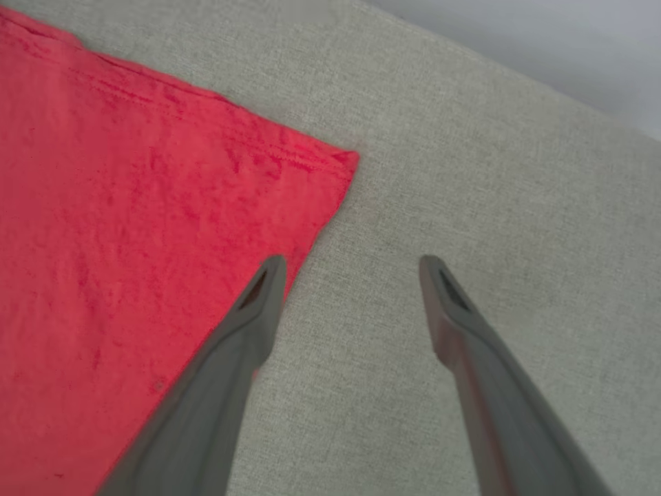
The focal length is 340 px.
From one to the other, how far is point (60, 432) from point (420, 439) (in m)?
0.220

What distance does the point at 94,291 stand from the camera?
0.651 feet

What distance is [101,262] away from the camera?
0.650 ft

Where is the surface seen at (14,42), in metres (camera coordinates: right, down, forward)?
(-0.189, -0.123, 0.197)

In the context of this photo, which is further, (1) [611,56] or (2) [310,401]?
(1) [611,56]

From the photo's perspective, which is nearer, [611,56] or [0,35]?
[0,35]

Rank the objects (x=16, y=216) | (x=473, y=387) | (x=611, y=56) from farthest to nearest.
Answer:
(x=611, y=56) > (x=16, y=216) > (x=473, y=387)

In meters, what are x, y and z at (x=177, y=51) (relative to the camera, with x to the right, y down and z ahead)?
(-0.092, -0.119, 0.203)

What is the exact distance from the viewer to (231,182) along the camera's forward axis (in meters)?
0.201

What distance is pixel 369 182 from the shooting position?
0.206 metres

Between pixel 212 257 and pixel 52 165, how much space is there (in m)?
0.106

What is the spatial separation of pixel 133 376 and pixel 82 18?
21.6cm

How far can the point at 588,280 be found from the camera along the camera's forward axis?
21.5 cm

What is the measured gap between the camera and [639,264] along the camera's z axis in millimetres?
219

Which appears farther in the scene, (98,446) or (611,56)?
(611,56)

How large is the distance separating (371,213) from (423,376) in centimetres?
10.8

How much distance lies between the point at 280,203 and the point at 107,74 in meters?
0.127

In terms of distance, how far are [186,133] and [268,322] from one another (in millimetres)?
156

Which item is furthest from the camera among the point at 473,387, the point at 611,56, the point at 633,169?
the point at 611,56

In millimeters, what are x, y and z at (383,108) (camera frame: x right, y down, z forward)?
(34, -88, 210)

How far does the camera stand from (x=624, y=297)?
218 mm

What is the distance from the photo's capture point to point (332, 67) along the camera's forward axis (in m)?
0.209

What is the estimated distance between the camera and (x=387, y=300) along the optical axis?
0.676ft
